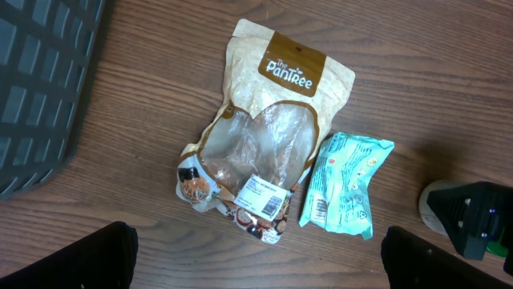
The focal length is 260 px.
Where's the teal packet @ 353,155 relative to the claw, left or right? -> right
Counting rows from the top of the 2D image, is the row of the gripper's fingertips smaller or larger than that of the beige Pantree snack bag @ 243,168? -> larger
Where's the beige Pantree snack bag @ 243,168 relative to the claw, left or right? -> left
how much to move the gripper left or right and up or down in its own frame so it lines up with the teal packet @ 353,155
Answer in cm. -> 10.6 centimeters to the right, 6.3 centimeters down
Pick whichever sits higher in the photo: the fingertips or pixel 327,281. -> the fingertips
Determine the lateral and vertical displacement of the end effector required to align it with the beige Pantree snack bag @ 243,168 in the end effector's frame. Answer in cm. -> 1.4 centimeters to the left, 7.2 centimeters down
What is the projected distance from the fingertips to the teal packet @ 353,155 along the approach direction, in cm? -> 18.1 centimeters
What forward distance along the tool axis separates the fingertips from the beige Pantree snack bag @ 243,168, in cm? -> 16.6 centimeters
